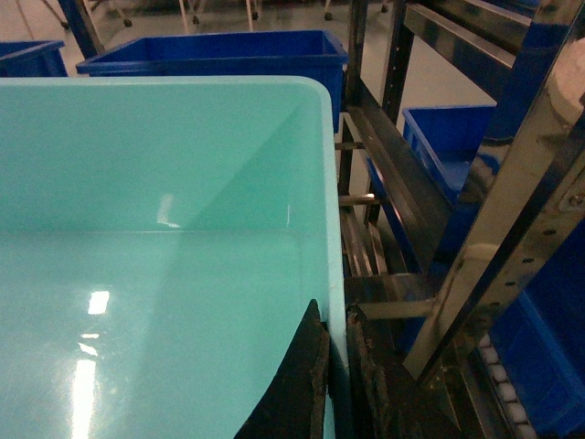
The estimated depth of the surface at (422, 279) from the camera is 0.45 m.
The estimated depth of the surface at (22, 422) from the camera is 0.16 m.
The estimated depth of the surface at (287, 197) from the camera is 0.20 m.
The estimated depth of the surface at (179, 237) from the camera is 0.22 m.
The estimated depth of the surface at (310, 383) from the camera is 0.07 m.
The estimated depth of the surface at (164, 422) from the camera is 0.16 m.
